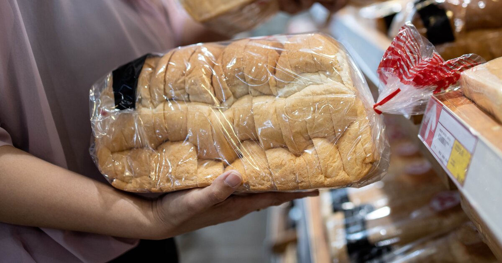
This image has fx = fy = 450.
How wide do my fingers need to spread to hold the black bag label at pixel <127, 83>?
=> The black bag label at pixel <127, 83>: about 2.5 cm.
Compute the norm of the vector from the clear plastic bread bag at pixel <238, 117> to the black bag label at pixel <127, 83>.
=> It comes to 11.8 cm.
